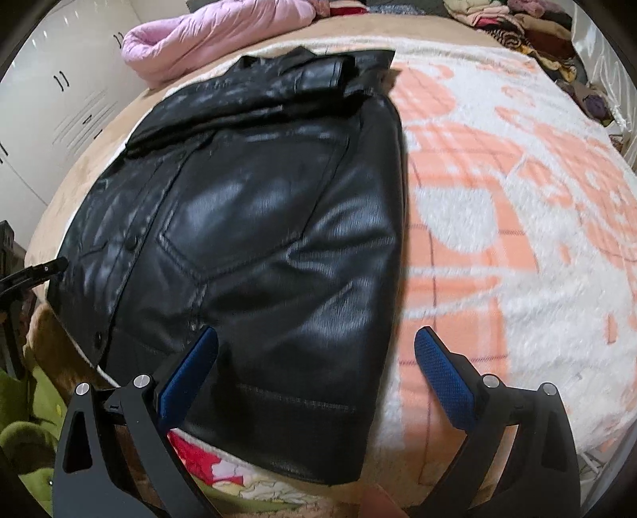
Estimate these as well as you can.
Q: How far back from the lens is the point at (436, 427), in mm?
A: 88 mm
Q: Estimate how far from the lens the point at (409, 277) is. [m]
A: 0.127 m
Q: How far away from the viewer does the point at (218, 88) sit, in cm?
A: 28.9 cm
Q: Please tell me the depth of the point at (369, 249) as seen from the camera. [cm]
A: 11.5 cm
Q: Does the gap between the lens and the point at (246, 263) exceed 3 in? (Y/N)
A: Y
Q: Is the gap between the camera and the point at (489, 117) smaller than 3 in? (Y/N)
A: N
